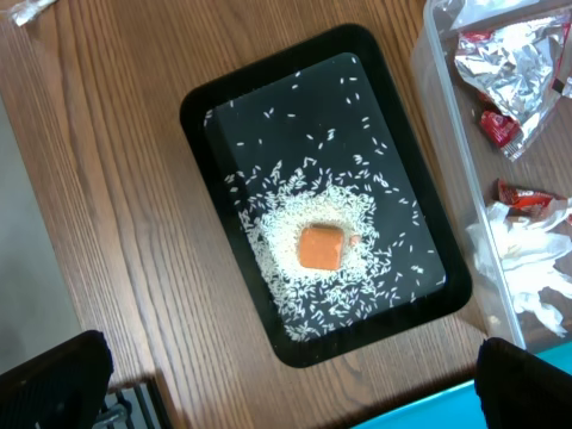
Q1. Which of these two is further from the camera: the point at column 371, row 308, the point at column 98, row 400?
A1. The point at column 371, row 308

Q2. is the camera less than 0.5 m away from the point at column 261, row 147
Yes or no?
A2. Yes

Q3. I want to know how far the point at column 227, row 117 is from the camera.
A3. Approx. 0.383 m

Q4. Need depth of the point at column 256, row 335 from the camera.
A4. Approx. 0.392 m

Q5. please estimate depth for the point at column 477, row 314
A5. Approx. 0.371 m

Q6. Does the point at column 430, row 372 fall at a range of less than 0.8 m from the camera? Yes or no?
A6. Yes

